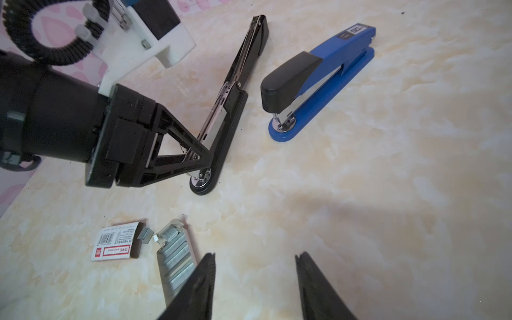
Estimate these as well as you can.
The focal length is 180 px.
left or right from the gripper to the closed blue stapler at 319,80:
Right.
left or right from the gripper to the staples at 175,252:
Left.
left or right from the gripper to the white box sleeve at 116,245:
Left.
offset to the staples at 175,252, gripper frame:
8.5 cm left, 8.4 cm down, 7.2 cm forward.
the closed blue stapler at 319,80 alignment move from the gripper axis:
6.9 cm right, 7.3 cm up.
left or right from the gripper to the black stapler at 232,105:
Left.
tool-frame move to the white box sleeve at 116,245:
17.2 cm left, 10.3 cm down, 9.6 cm forward.
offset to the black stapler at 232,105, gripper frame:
2.6 cm left, 4.0 cm up, 18.7 cm forward.
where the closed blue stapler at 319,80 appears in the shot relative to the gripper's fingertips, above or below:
Above.
